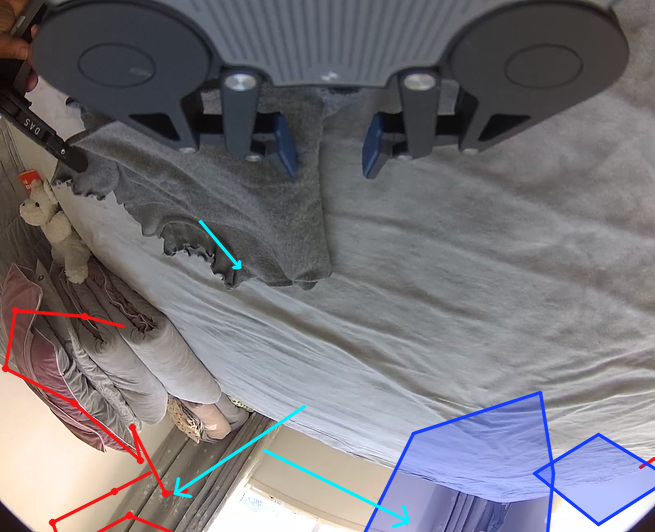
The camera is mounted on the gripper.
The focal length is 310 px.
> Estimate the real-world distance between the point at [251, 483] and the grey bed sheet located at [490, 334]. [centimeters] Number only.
238.4
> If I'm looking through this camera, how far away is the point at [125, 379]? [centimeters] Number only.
71.5
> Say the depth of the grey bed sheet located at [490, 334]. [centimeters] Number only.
21.3
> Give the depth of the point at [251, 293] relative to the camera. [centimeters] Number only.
35.1
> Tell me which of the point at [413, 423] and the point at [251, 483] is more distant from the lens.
point at [251, 483]
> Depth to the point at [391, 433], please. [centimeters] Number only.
55.7
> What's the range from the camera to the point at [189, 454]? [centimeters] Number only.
177.6
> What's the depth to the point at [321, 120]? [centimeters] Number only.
14.6
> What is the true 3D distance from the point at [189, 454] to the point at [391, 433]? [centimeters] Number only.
212.1
